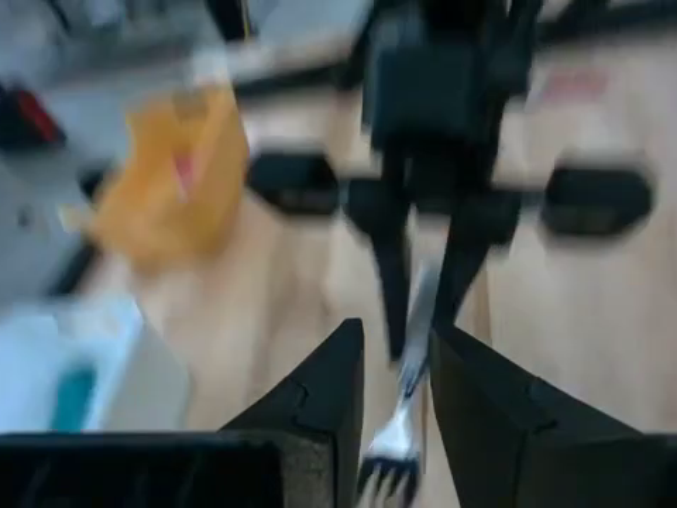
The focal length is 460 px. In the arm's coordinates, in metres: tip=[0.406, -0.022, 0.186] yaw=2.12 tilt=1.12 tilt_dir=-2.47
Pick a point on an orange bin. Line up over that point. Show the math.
Orange bin: at (168, 206)
Spot straight below the gripper: below the picture
Gap right in the picture ≈ -0.205 m
Gap up in the picture ≈ 0.237 m
Picture right, in the arm's axes = (cos(yaw), sin(yaw)) = (cos(2.12), sin(2.12)) = (-0.522, 0.853)
Picture up, in the arm's axes = (-sin(yaw), cos(yaw)) = (-0.853, -0.522)
Move = gap right × picture right + gap up × picture up = -0.205 × (-0.522, 0.853) + 0.237 × (-0.853, -0.522) = (-0.095, -0.299) m
New position = tip + move = (0.406, -0.022) + (-0.095, -0.299) = (0.311, -0.321) m
Length of the move = √((-0.095)² + (-0.299)²) = 0.314 m
Lined up before the move (within 0.02 m)? 0.314 ≥ 0.02, so no
